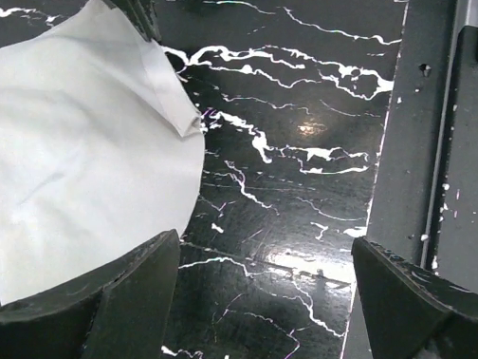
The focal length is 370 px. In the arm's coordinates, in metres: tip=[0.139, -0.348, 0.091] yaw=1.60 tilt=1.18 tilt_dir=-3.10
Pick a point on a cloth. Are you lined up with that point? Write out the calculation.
Cloth: pixel (86, 138)
Where the gripper would land if lowered vertically: (272, 270)
Error right in the picture ≈ -0.127 m
Error up in the picture ≈ 0.087 m
Picture right, in the arm's axes = (cos(yaw), sin(yaw)) = (cos(1.60), sin(1.60)) = (-0.029, 1.000)
Picture up, in the arm's axes = (-sin(yaw), cos(yaw)) = (-1.000, -0.029)
Move = error right × picture right + error up × picture up = -0.127 × (-0.029, 1.000) + 0.087 × (-1.000, -0.029) = (-0.083, -0.130) m
Target = tip + move = (0.139, -0.348) + (-0.083, -0.130) = (0.056, -0.478) m
Length of the move = √((-0.083)² + (-0.130)²) = 0.154 m
Lined up (within 0.02 m)? 0.154 ≥ 0.02, so no
